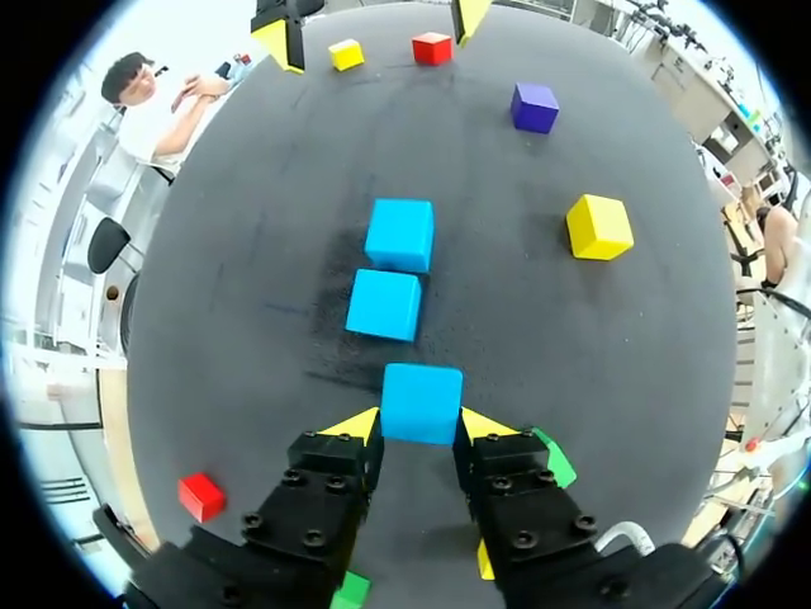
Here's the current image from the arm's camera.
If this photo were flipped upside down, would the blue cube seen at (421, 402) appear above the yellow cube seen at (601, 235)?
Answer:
Yes
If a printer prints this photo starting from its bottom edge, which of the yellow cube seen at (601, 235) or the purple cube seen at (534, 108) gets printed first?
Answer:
The yellow cube
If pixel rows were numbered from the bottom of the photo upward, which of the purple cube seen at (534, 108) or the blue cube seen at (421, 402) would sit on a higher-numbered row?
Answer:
The purple cube
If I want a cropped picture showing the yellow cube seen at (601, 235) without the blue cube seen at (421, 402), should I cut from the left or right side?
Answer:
Left
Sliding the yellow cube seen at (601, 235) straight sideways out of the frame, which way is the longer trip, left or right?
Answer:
Left
